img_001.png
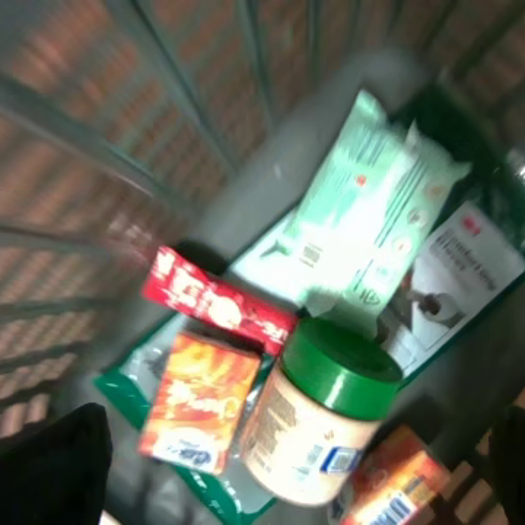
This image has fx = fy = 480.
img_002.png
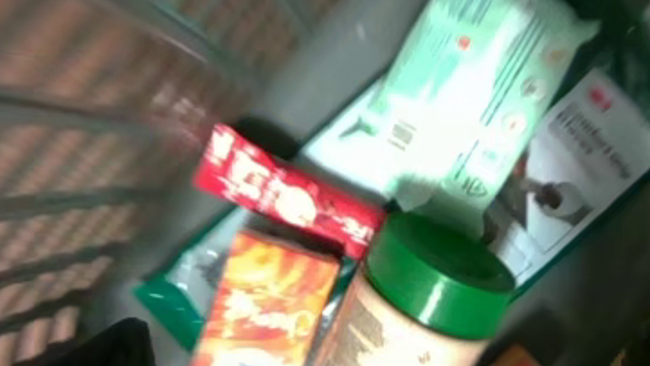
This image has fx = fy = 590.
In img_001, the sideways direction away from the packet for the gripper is left.
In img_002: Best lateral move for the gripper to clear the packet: left.
